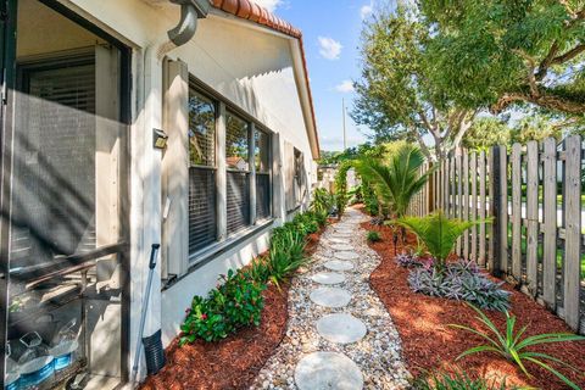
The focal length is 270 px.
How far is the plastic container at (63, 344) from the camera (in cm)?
186.1
